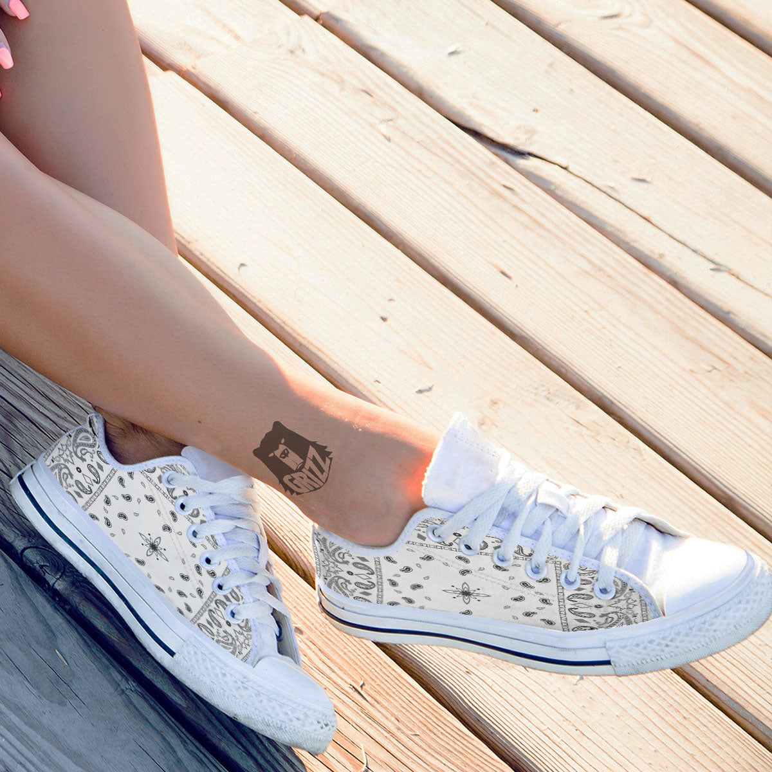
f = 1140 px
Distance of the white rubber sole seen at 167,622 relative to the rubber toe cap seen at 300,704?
92 millimeters
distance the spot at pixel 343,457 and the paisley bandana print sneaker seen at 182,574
124 millimeters
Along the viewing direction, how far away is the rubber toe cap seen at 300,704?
640 millimeters
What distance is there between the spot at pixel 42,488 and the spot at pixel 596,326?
398 millimeters
